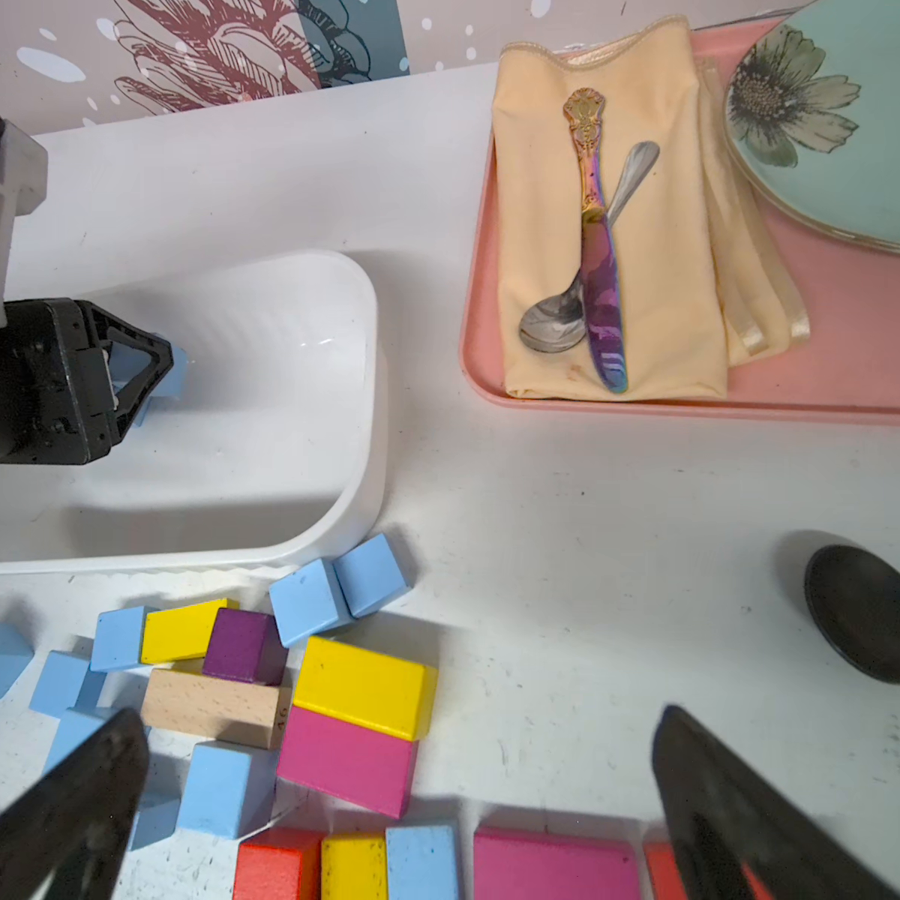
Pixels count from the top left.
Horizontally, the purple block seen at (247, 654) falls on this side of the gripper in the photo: left
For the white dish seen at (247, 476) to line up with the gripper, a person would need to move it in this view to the right.
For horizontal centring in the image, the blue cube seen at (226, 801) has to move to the right.
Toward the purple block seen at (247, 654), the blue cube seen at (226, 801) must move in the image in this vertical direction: up.
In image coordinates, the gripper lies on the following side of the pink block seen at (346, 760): right.
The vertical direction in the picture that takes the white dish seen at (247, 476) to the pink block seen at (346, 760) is down.
